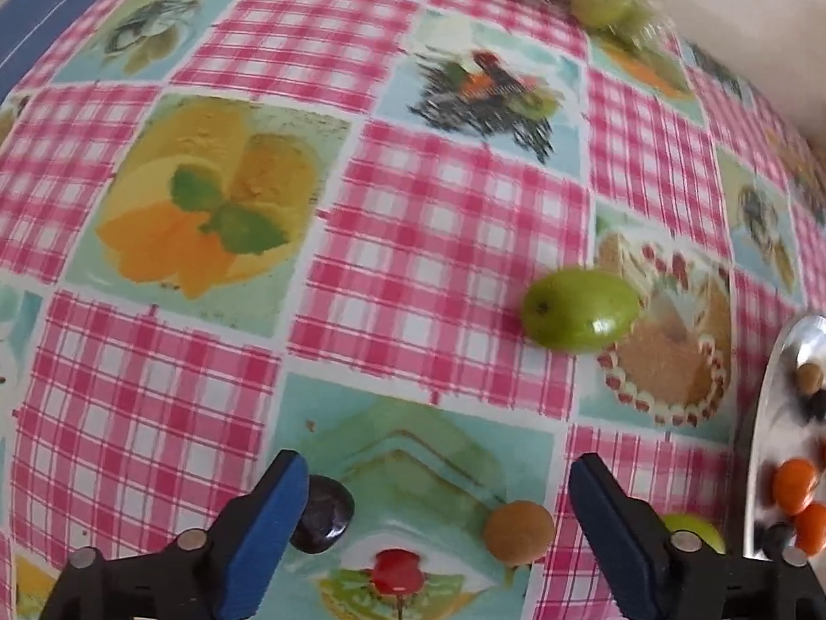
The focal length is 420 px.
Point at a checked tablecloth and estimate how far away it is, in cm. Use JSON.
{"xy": [447, 219], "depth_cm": 18.1}
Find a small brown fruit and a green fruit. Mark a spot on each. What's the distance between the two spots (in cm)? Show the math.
Small brown fruit: at (519, 532), depth ≈ 14.0 cm
Green fruit: at (579, 311), depth ≈ 14.9 cm
Offset in the image plane ≈ 8.5 cm
Depth offset = 14.9 - 14.0 = 0.9 cm
Distance = √(offset in the image plane² + depth offset²) = √(8.5² + 0.9²) = 8.5 cm
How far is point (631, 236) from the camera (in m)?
0.205
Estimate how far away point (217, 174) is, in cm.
16.1
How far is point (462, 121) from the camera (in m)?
0.197
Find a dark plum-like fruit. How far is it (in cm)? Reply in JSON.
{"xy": [323, 512], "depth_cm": 13.4}
